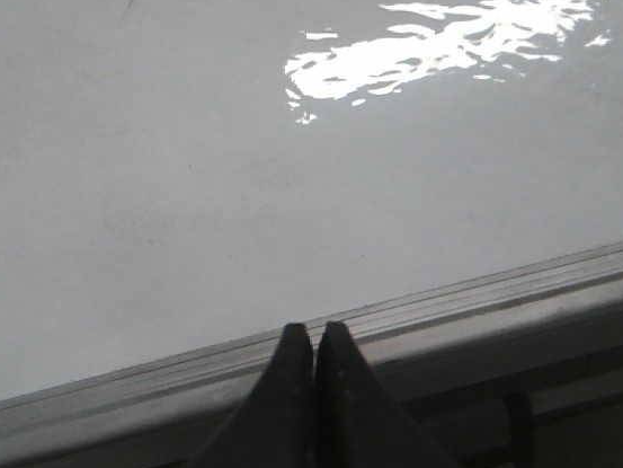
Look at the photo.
Estimate depth: the point at (3,309). I need it in cm. Roughly is fine.
Approx. 19 centimeters.
Say the depth of the point at (127,234). I need it in cm. Roughly is fine.
Approx. 19 centimeters.
I'd like the distance from the camera to the point at (610,87). I need it in cm. Roughly is fine.
Approx. 19 centimeters.
The point at (282,127) is how far from the camera, in cm? Roughly is fine.
Approx. 19 centimeters.
what depth is the point at (213,303) at
I need it in cm. Roughly is fine.
Approx. 19 centimeters.
Tell me the distance from the viewpoint to the point at (320,153). I need it in cm. Roughly is fine.
Approx. 19 centimeters.
Give an estimate of the distance between the point at (213,303) and the point at (11,372). I need it in cm. Roughly is fine.
Approx. 7 centimeters.
Distance of the point at (11,372) from the lens, in cm? Roughly is fine.
Approx. 19 centimeters.
